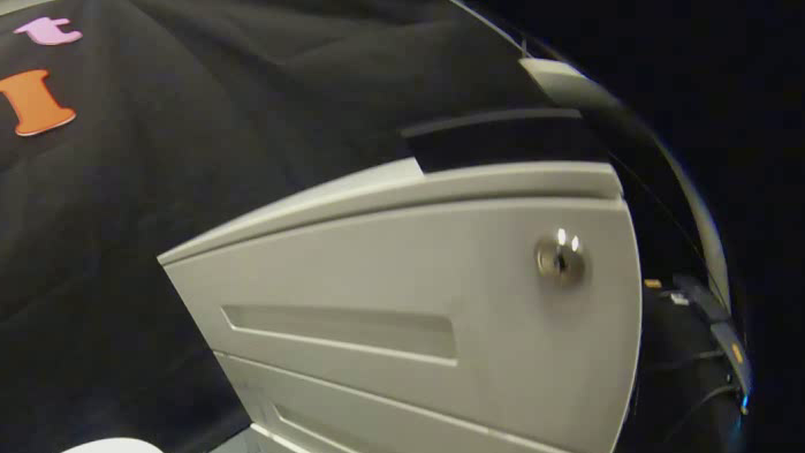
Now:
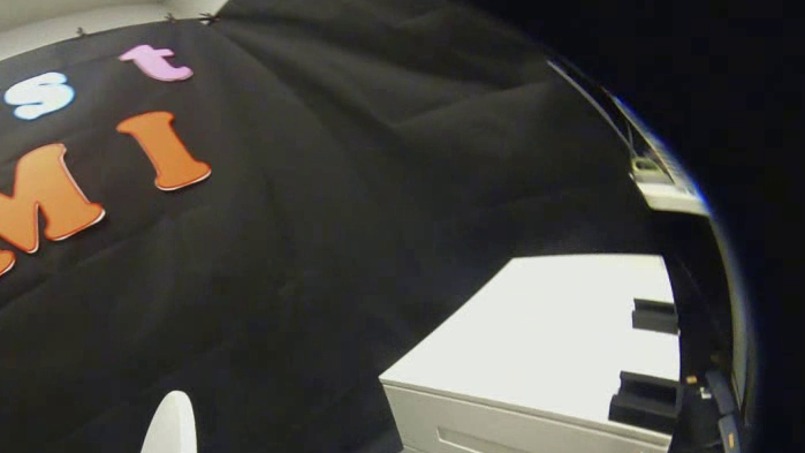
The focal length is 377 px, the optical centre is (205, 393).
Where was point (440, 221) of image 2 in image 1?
[325, 150]
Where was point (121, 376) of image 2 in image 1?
out of view
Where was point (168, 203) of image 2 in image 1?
[26, 147]
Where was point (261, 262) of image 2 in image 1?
[117, 196]
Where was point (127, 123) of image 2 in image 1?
[0, 83]
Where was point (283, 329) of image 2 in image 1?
[141, 263]
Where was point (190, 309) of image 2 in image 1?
[37, 246]
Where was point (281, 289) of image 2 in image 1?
[138, 223]
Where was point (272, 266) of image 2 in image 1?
[129, 200]
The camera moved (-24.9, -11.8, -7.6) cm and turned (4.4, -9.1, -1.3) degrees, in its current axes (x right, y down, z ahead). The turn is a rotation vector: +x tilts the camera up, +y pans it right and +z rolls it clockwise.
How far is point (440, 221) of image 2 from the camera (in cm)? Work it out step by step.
Same point in image 1: (325, 150)
Lens distortion: too large to triangulate
Depth: about 93.5 cm
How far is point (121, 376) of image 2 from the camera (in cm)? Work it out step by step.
Same point in image 1: out of view, so can't triangulate
Depth: about 103.1 cm
